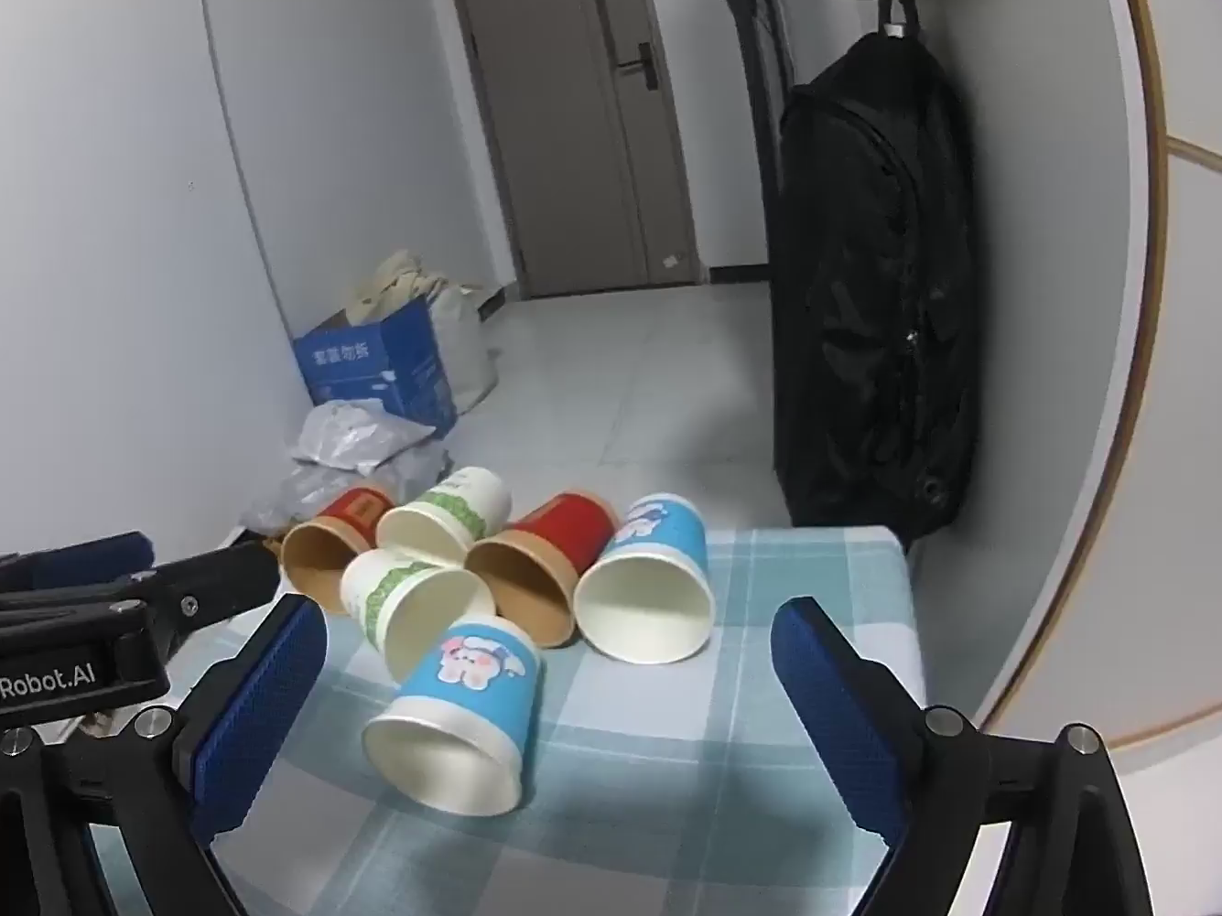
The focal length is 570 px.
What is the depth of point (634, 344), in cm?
185.9
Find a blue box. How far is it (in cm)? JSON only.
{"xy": [386, 360], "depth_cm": 125.9}
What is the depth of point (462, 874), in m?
0.185
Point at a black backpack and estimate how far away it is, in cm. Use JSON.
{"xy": [874, 256], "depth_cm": 30.8}
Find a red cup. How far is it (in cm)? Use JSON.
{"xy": [559, 537], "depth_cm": 29.7}
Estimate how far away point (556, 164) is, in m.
2.265
